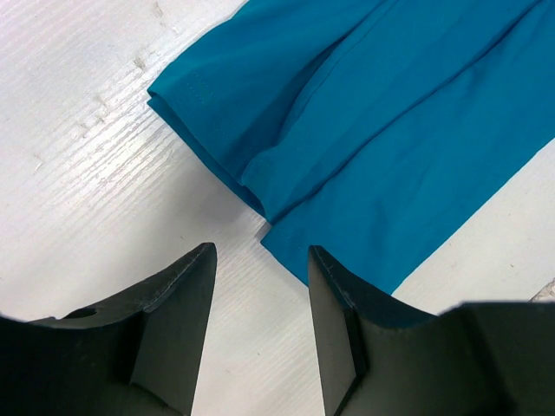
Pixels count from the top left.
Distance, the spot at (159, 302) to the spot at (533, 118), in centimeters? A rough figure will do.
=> A string stretched from the spot at (159, 302) to the spot at (533, 118) would measure 28 centimeters.
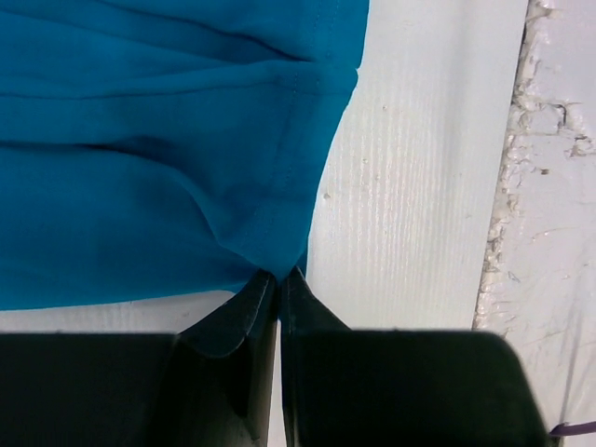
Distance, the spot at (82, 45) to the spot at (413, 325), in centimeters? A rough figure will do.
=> A string stretched from the spot at (82, 45) to the spot at (413, 325) would measure 20 centimeters.
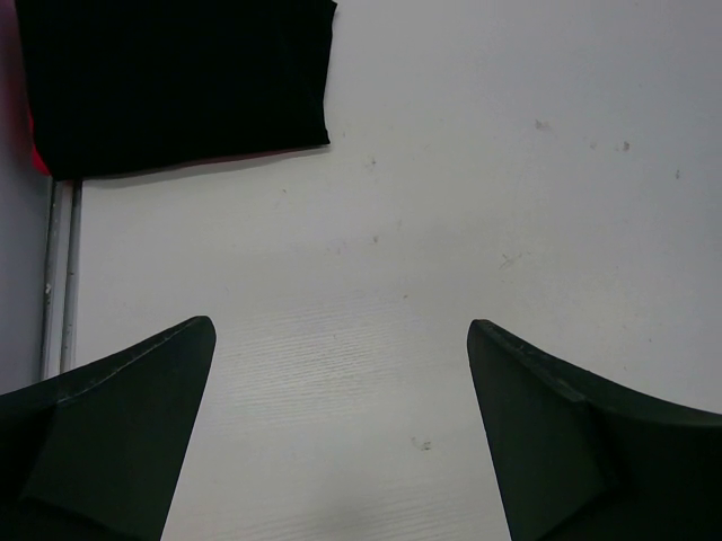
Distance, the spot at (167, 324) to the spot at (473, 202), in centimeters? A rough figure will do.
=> A string stretched from the spot at (167, 324) to the spot at (473, 202) would measure 31 centimeters.
